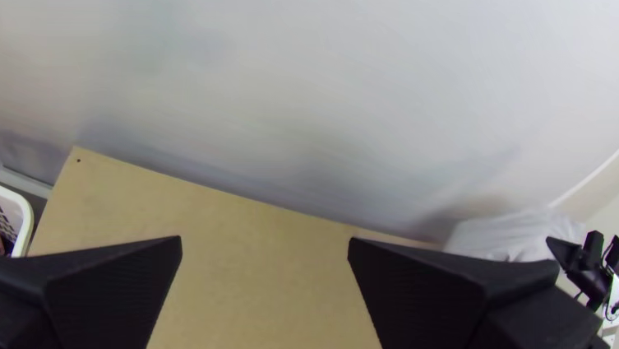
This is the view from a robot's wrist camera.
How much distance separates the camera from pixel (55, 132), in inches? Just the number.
17.1
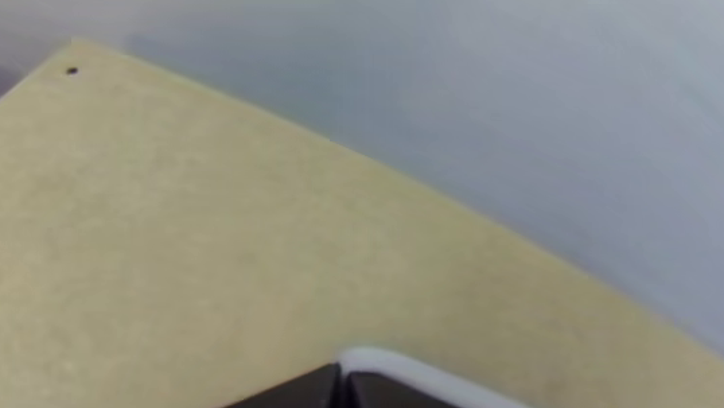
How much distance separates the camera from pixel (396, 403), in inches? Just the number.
2.8
